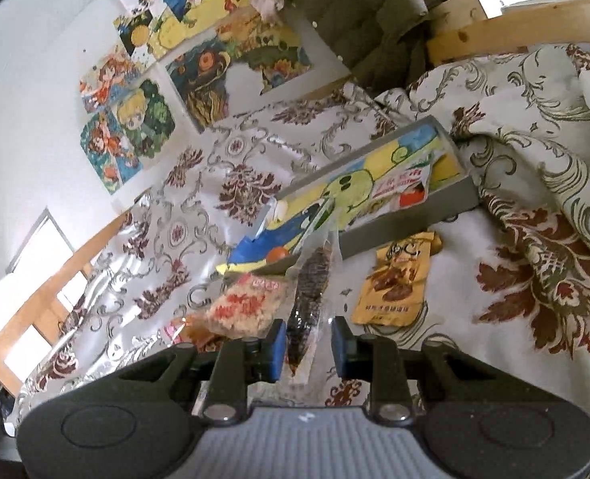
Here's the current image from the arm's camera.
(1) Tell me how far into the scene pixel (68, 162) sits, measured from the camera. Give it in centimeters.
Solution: That's 117.7 cm.
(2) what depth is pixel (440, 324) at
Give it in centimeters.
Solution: Pixel (440, 324) sits about 19.3 cm away.
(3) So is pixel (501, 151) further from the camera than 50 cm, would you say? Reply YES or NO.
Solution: NO
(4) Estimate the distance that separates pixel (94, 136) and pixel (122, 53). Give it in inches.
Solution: Roughly 16.4 in.
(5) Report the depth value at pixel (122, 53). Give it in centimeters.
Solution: It's 96.7 cm away.
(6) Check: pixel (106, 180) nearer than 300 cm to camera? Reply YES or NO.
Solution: YES
